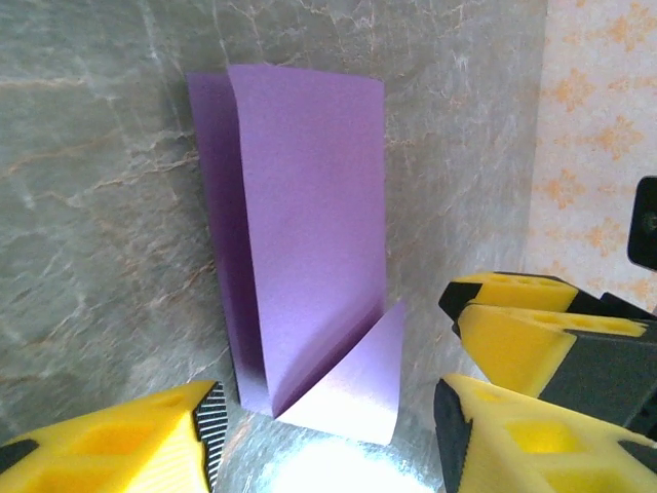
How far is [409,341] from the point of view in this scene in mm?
244

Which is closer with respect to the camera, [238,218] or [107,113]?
[107,113]

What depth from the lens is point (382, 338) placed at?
177 millimetres

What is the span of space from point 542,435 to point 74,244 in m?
0.097

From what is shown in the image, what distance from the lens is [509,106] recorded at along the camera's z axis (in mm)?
398

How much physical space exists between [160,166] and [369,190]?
0.272 ft

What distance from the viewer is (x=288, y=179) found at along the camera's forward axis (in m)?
0.115

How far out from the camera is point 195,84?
0.102 meters

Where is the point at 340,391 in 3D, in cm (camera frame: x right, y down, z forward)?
(0.6, 5.4, 15.1)

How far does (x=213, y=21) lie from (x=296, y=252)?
6.6 cm

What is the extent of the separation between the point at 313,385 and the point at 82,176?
9.4 cm

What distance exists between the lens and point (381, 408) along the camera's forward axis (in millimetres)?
189

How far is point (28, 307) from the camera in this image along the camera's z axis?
0.253 ft

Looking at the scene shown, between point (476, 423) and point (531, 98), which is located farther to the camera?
point (531, 98)

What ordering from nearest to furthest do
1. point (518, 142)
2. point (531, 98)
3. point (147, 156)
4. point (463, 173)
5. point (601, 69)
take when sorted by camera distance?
point (147, 156) → point (463, 173) → point (518, 142) → point (531, 98) → point (601, 69)

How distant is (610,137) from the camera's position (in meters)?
0.561

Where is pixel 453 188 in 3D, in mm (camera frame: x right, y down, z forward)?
(90, -41, 281)
